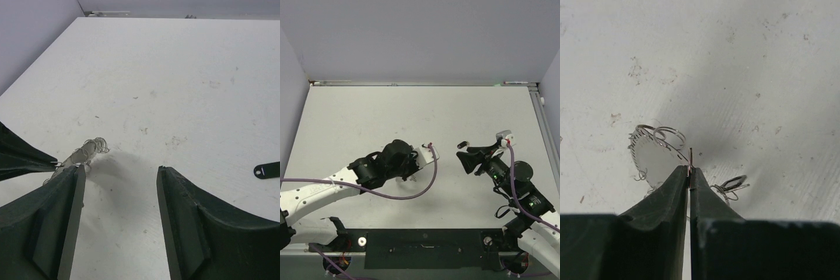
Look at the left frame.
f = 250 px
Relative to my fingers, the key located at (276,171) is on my right.
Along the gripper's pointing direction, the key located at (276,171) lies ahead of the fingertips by 106 mm.
